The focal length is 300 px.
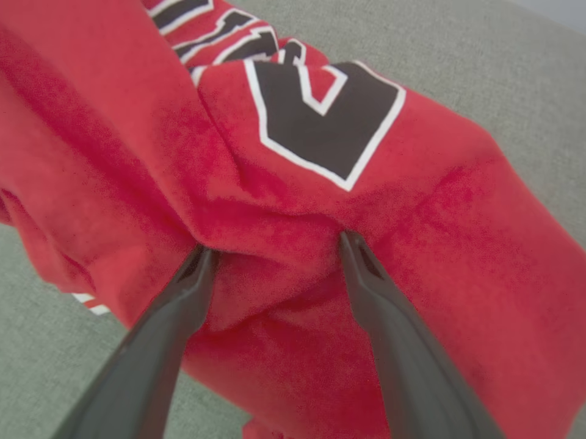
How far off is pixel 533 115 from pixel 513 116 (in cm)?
1.4

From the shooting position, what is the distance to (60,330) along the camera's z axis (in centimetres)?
12.4

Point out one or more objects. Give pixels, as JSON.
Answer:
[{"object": "garment", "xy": [435, 243]}]

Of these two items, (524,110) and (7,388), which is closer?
(7,388)

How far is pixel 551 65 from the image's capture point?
0.662 ft

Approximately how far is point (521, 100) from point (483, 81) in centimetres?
2.5

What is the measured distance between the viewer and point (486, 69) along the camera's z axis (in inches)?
7.61

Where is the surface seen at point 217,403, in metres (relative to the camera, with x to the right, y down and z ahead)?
(-0.031, 0.077, 0.117)

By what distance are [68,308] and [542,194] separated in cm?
24.2

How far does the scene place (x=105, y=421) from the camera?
0.161ft

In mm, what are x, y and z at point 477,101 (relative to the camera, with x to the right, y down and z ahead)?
(109, -70, 181)

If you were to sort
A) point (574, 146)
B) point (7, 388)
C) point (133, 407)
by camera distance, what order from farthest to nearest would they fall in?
point (574, 146)
point (7, 388)
point (133, 407)

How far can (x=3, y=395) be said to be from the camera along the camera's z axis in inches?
4.55

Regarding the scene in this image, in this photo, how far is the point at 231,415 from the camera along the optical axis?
0.386ft

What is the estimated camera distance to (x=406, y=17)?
0.687ft

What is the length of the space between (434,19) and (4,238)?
0.295 meters

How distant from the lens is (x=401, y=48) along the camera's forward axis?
7.71 inches
